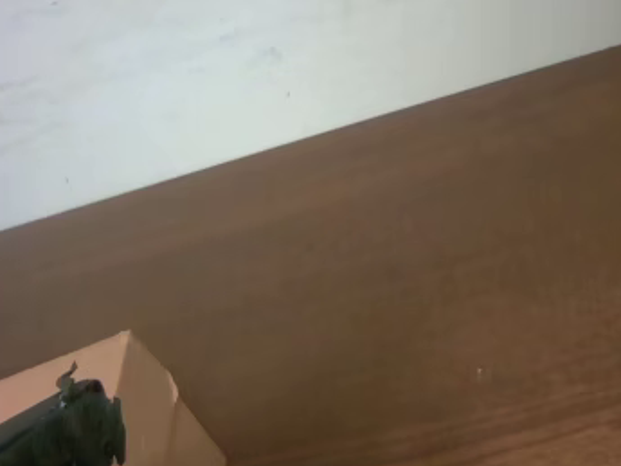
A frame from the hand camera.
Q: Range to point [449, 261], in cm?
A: Around 38.8 centimeters.
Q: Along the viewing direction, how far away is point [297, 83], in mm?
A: 605 millimeters from the camera.
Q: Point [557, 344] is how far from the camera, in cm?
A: Depth: 30.0 centimeters.
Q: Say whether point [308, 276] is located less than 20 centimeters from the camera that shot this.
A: Nope.
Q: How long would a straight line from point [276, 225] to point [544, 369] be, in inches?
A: Close to 10.8 inches.
